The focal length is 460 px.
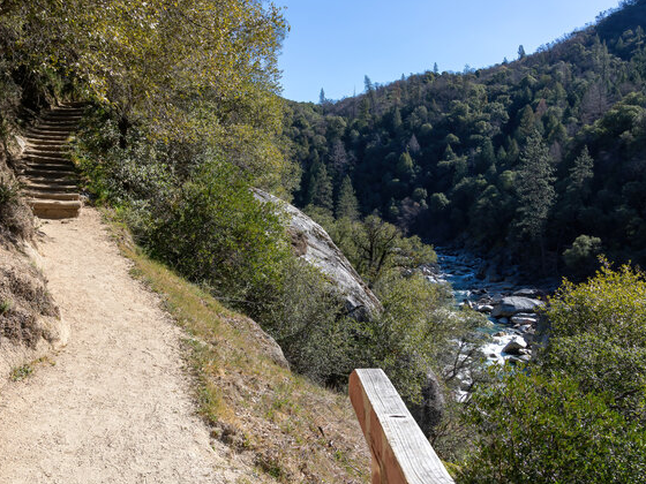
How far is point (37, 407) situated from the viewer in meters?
4.74

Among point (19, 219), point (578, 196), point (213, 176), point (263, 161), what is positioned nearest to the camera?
point (19, 219)

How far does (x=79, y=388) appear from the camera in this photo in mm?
5359

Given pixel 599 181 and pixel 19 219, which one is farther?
pixel 599 181

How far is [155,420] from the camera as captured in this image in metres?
5.25

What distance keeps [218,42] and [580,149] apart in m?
71.8

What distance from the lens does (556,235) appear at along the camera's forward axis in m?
63.3

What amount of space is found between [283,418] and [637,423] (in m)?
5.96

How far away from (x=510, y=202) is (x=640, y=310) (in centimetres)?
6395

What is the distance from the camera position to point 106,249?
10250 millimetres

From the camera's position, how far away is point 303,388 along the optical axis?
900 cm

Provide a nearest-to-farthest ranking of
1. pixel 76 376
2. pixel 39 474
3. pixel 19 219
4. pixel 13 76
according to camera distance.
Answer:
1. pixel 39 474
2. pixel 76 376
3. pixel 19 219
4. pixel 13 76

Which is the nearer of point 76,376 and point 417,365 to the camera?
point 76,376

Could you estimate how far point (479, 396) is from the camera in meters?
8.55

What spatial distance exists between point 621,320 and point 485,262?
5953cm

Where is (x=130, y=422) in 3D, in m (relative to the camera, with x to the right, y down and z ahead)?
(-2.20, 2.05, 5.09)

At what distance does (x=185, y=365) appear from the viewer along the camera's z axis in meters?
6.72

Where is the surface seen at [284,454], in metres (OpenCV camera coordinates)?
(-0.50, 2.62, 5.70)

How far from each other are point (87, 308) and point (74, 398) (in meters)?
2.62

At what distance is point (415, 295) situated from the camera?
25109mm

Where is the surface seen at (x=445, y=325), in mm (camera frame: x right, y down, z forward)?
(6524, 4504, 25672)

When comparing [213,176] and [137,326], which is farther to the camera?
[213,176]

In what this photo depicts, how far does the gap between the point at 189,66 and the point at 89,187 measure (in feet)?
18.6
